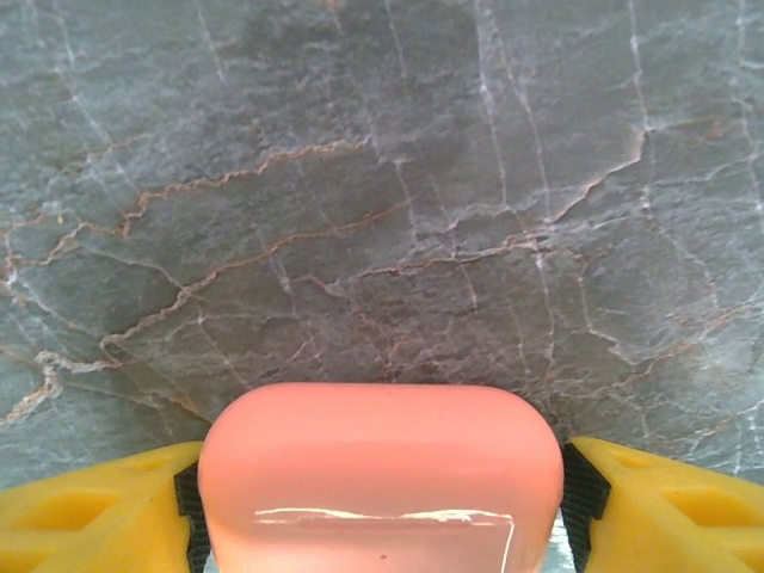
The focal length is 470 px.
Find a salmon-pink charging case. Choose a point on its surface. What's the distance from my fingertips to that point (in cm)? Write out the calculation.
Where the fingertips would meet: pixel (388, 458), depth ≈ 9.3 cm
Salmon-pink charging case: pixel (327, 478), depth ≈ 7.0 cm
Ahead = object depth - fingertip depth = 7.0 - 9.3 = -2.3 cm
Right of the fingertips ≈ -0.9 cm
Down from the fingertips ≈ -0.6 cm
Distance = sqrt(ahead^2 + right^2 + down^2) = sqrt((-2.3)^2 + (-0.9)^2 + (-0.6)^2) = 2.5 cm
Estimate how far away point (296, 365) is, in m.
0.08
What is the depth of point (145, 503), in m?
0.07
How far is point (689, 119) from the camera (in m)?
0.07
